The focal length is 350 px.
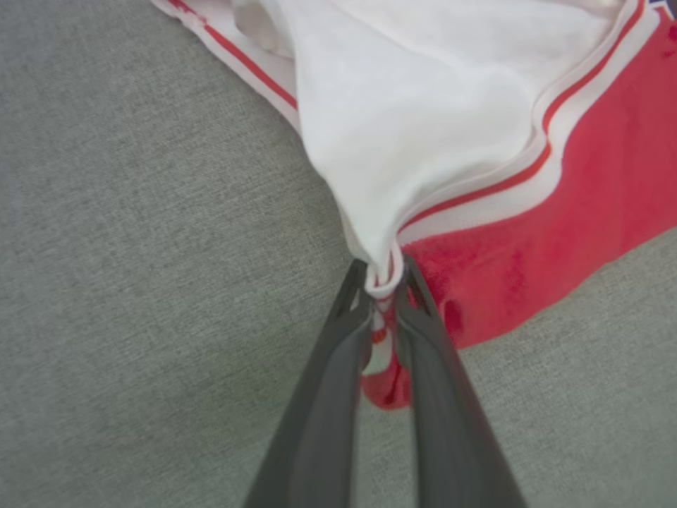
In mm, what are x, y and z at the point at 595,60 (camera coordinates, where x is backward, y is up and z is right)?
(-117, 74, 98)

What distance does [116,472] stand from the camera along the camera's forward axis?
0.433ft

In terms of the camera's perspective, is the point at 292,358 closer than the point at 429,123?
No

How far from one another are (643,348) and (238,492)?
17.4cm

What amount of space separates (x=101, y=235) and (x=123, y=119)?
0.042 meters

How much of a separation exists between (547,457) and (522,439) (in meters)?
0.016

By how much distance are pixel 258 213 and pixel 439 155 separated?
6.6 cm

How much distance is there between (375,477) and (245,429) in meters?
0.054

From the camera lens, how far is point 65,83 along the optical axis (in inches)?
4.99

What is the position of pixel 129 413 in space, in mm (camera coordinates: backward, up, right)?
(-131, -58, -75)

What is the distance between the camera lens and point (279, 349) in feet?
0.424

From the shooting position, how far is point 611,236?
0.410 feet

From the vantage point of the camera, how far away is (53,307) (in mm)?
129

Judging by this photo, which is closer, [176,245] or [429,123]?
[429,123]

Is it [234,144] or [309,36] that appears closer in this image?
[309,36]

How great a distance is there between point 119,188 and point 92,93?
0.036 metres

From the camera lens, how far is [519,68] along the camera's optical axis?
11.7 centimetres

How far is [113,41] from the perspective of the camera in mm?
126

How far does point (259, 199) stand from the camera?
4.98 inches

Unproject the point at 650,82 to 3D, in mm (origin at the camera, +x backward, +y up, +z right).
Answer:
(-121, 69, 125)

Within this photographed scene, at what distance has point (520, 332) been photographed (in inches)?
5.15
